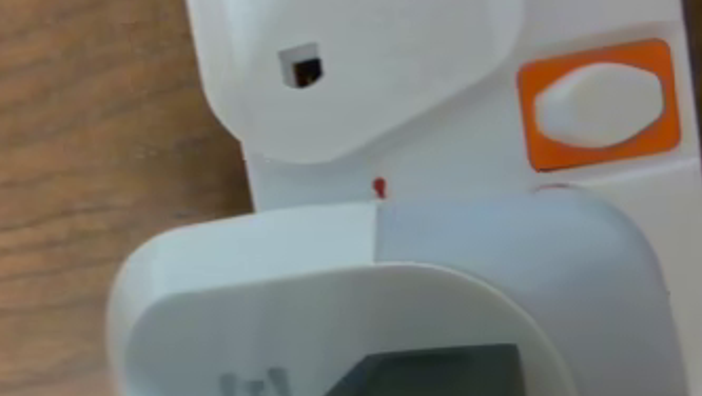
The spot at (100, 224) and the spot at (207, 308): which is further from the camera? the spot at (100, 224)
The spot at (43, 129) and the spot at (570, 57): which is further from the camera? the spot at (43, 129)
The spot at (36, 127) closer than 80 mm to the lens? no
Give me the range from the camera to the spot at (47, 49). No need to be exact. 145 mm
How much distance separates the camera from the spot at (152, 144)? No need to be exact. 141 mm
